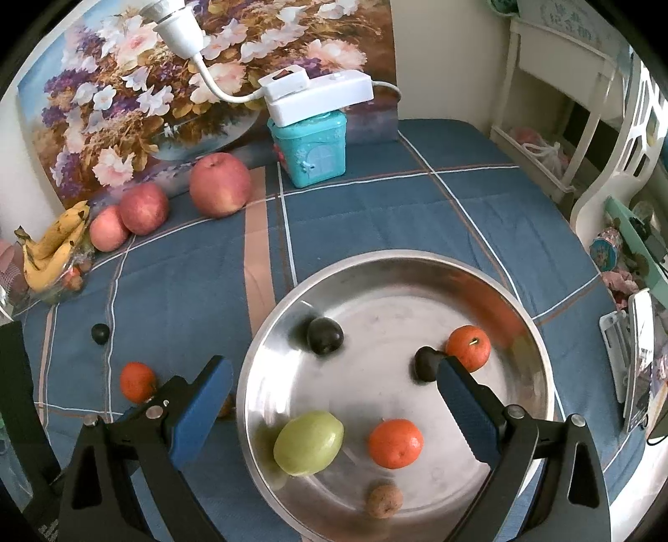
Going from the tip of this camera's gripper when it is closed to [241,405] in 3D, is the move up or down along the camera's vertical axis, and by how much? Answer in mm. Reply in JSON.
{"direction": "down", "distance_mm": 44}

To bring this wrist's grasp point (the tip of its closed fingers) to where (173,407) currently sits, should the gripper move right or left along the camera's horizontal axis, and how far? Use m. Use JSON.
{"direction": "left", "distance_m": 0.054}

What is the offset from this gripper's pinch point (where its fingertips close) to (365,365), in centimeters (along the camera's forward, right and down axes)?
(6.2, 2.4, 2.4)

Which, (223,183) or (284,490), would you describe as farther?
(223,183)

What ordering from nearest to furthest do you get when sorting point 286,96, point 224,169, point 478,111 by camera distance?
point 286,96 < point 224,169 < point 478,111

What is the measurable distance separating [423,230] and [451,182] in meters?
0.107

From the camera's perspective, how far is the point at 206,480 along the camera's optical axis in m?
0.146

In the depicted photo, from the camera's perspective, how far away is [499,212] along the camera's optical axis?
0.852ft

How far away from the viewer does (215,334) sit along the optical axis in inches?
8.17

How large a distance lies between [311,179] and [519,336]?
274mm

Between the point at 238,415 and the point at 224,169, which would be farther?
the point at 224,169

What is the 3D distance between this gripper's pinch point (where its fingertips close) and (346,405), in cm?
7.1

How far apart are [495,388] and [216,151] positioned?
423mm

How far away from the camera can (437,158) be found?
1.041 feet

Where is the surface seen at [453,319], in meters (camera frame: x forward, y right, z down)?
(0.199, 0.102, 0.027)

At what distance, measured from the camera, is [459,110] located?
372 mm

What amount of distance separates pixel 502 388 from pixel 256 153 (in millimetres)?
398

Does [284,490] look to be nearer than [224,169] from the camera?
Yes

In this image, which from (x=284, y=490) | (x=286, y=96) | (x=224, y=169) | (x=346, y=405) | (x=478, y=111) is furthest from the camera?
(x=478, y=111)

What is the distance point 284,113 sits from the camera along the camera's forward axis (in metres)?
0.214

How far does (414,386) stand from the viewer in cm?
17.9

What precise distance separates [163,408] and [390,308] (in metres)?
0.180

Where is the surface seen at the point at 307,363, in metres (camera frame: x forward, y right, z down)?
(0.193, -0.020, 0.060)

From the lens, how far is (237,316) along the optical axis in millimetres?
214

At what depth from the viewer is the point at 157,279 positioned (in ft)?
0.798

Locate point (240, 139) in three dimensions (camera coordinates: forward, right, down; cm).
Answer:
(29.5, -12.6, -20.3)

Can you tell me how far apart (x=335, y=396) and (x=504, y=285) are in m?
0.188
